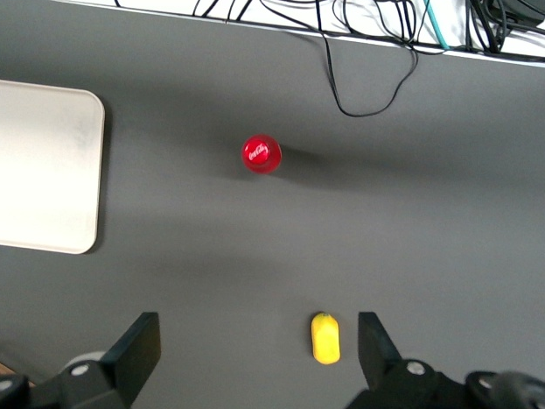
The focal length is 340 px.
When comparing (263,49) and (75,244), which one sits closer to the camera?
(263,49)

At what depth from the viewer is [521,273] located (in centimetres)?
55.4

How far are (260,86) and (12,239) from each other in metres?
0.487

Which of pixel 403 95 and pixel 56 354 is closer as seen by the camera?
pixel 403 95

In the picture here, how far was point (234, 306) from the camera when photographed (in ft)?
1.872

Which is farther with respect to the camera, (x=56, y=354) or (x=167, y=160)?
(x=56, y=354)

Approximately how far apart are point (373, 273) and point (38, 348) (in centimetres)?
59.0

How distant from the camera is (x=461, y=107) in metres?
0.530

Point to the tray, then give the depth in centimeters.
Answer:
(40,179), 55.7 centimeters

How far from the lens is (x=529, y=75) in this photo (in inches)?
20.60

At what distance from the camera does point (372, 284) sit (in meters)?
0.561

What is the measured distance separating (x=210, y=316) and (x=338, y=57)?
0.473m

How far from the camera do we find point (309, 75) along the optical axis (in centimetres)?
53.1

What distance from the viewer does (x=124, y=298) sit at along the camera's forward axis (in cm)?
57.4

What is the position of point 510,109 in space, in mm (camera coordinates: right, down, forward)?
(380, -153, 529)

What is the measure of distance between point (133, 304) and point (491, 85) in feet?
2.256

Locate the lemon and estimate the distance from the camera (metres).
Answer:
[324,338], 0.528 metres

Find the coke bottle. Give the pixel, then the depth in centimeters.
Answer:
[262, 154], 36.2 centimeters

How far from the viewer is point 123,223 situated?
0.562m

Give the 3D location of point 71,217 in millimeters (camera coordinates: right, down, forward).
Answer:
(-335, 22, 562)
